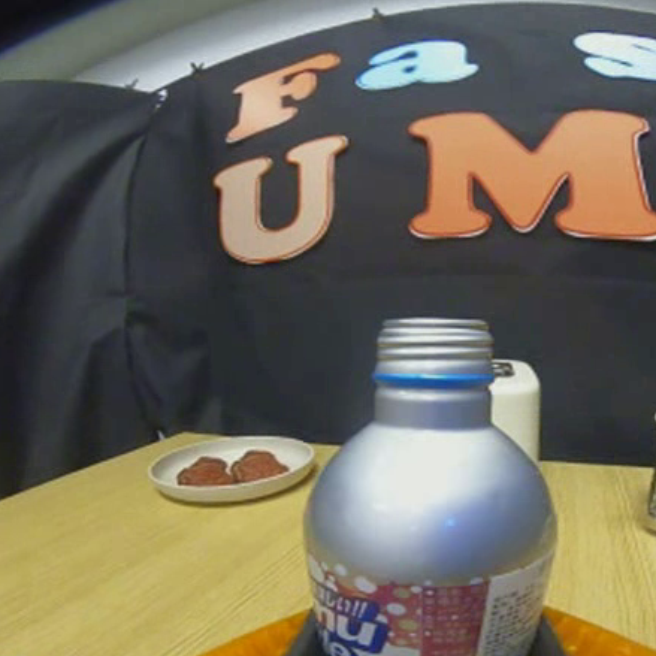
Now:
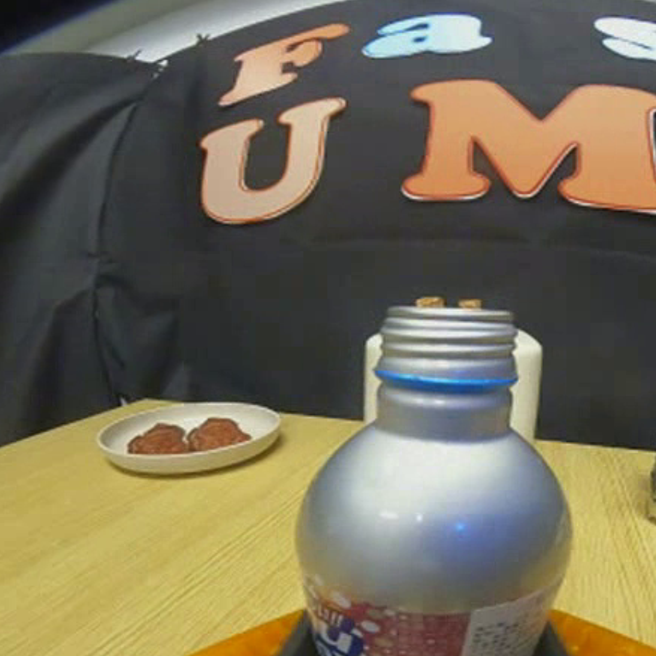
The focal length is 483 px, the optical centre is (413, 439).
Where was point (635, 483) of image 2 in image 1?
[635, 497]
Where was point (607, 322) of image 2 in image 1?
[609, 346]
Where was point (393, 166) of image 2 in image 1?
[399, 204]
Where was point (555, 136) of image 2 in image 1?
[547, 168]
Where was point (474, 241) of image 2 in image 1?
[480, 276]
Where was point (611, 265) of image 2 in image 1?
[610, 292]
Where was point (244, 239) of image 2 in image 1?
[266, 278]
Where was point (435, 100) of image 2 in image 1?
[432, 136]
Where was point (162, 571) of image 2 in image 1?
[219, 588]
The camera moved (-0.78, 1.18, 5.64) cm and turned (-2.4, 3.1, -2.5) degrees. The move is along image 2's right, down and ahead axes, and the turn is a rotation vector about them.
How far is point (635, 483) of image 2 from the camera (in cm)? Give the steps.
Match in image 1: (635, 497)
Lens distortion: too large to triangulate
Estimated depth: about 44.1 cm
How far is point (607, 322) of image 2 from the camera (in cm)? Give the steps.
Match in image 1: (609, 346)
Lens distortion: too large to triangulate
Estimated depth: about 60.1 cm
